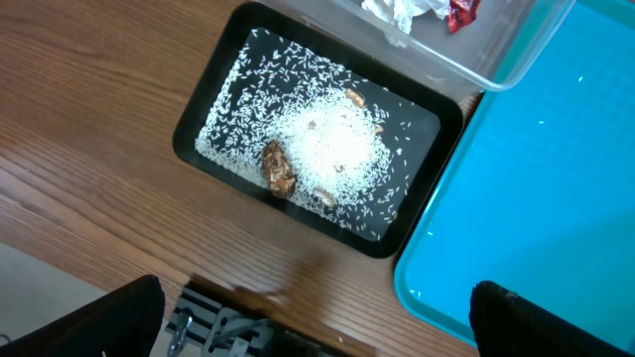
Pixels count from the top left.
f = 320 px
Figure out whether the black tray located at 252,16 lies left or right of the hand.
left
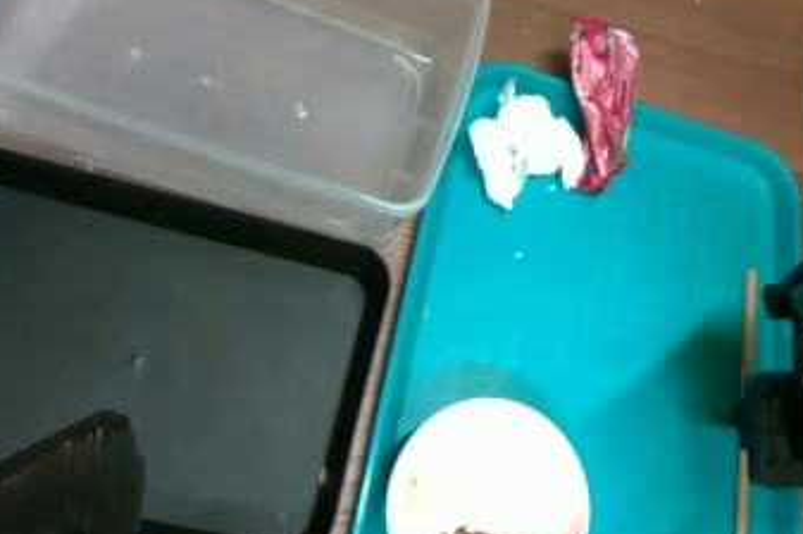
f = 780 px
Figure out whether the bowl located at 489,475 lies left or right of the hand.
left
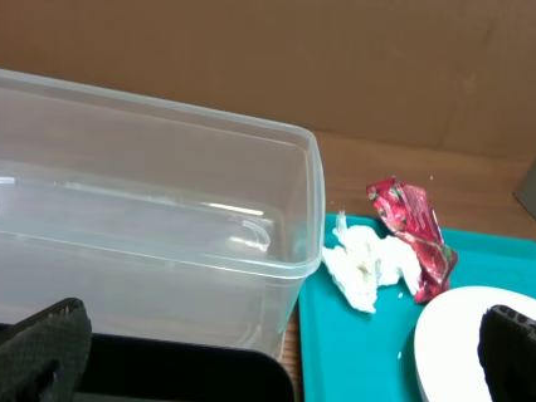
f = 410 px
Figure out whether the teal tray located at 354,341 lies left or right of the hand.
right
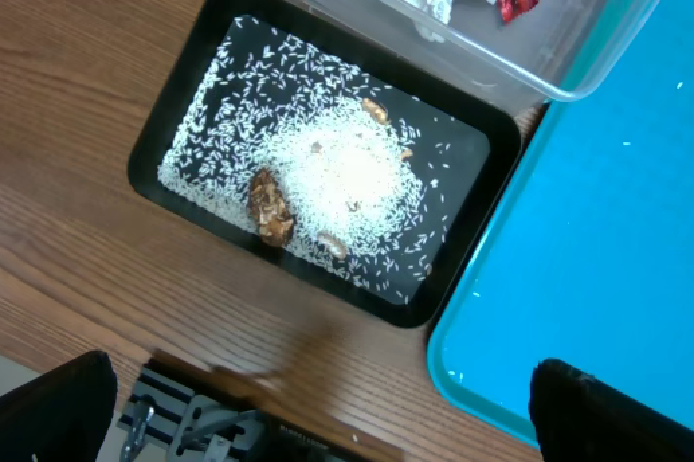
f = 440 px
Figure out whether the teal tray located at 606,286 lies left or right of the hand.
right
